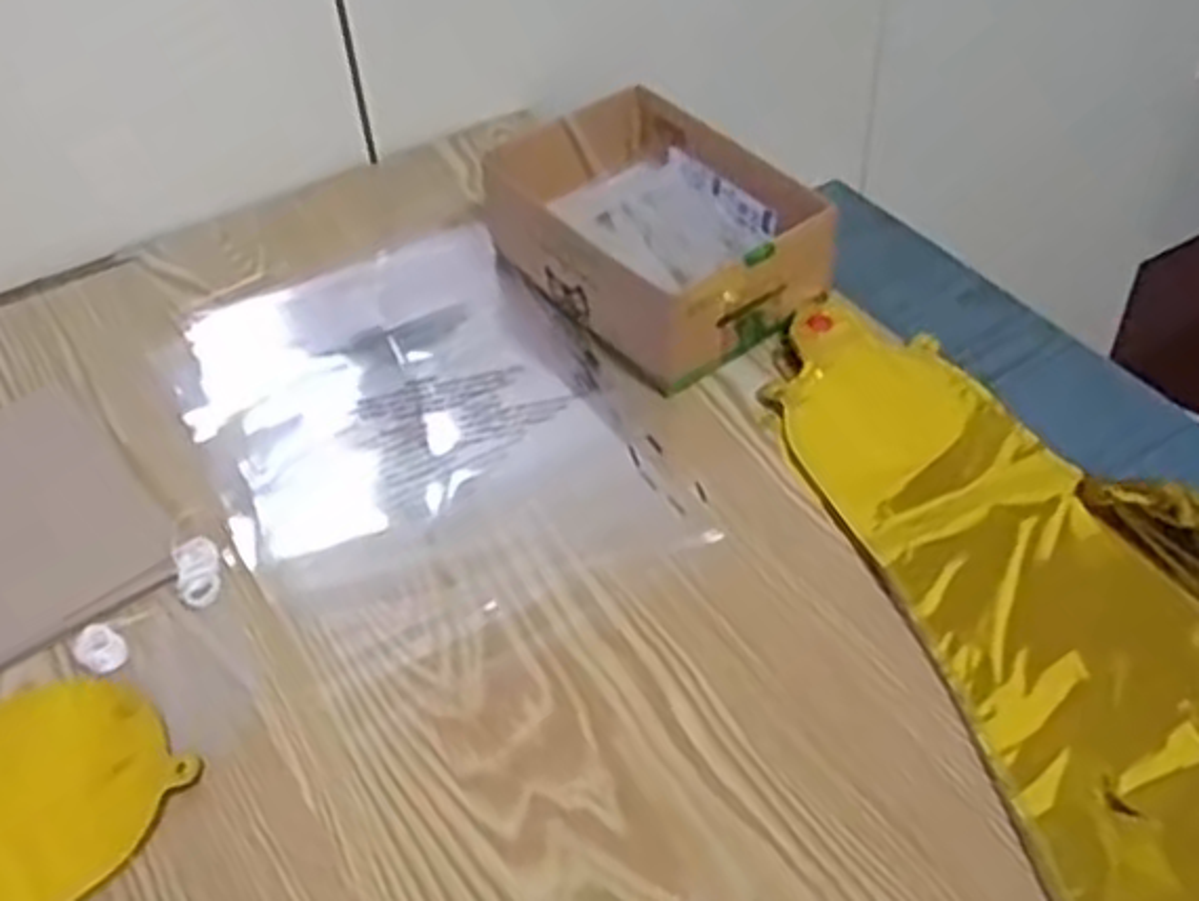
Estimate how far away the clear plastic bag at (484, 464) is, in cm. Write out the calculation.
Edge pixels: (230, 530), (614, 391)
Actual span ≈ 21.8 cm
Span in the image = √((614 − 230)² + (530 − 391)²) = 408 px
Focal length ≈ 1210 px
Distance = focal length × actual span / span in the image = 1210 × 21.8 / 408 = 64.7 cm
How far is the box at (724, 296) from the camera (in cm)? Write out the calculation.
Edge pixels: (531, 132), (777, 330)
Actual span ≈ 18.5 cm
Span in the image = √((777 − 531)² + (330 − 132)²) = 316 px
Distance = focal length × actual span / span in the image = 1210 × 18.5 / 316 = 70.8 cm
